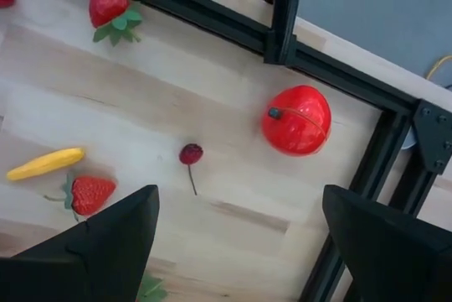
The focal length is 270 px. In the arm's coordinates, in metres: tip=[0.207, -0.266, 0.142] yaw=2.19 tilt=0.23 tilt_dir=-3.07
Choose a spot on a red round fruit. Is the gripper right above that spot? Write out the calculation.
Red round fruit: pixel (297, 118)
Where the gripper would land: (214, 143)
Error right in the image: about 0.061 m
Error up in the image: about 0.025 m
Image right, in the arm's axes = (cos(yaw), sin(yaw)) = (cos(2.19), sin(2.19)) = (-0.580, 0.814)
Image up, in the arm's axes = (-sin(yaw), cos(yaw)) = (-0.814, -0.580)
Move = error right * image right + error up * image up = 0.061 * (-0.580, 0.814) + 0.025 * (-0.814, -0.580) = (-0.056, 0.035) m
Goal = tip + move = (0.207, -0.266) + (-0.056, 0.035) = (0.151, -0.231) m
Length of the move = sqrt((-0.056)^2 + 0.035^2) = 0.066 m
Lined up (within 0.02 m)? 0.066 >= 0.02, so no
